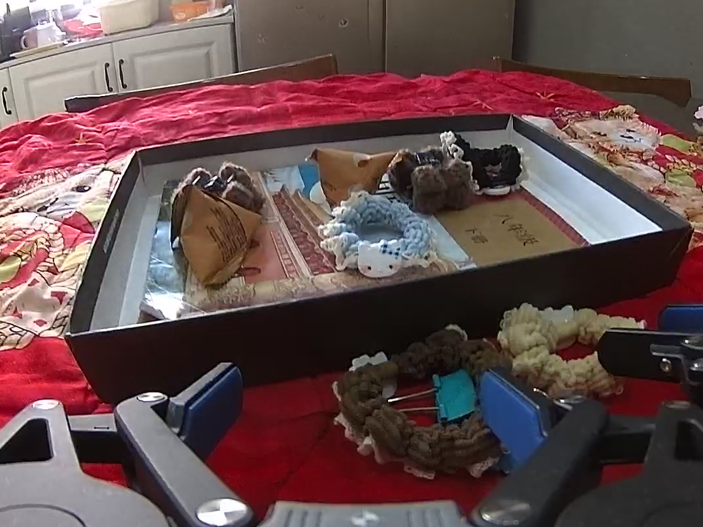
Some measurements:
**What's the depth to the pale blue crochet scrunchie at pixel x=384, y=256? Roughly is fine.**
Approximately 0.25 metres.

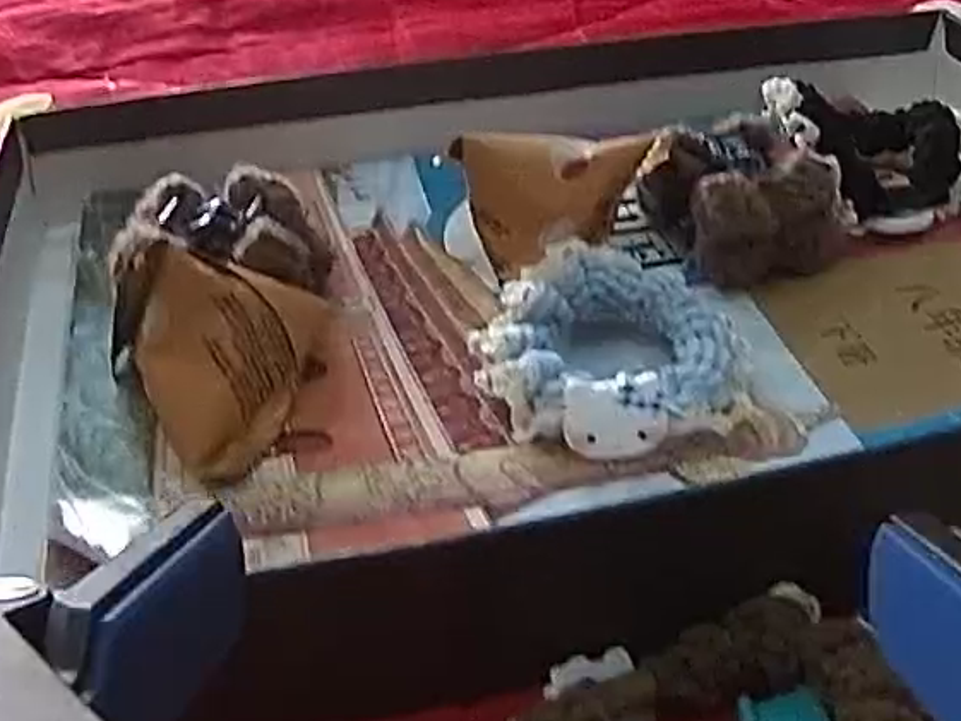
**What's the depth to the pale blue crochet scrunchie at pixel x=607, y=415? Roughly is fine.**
Approximately 0.27 metres.

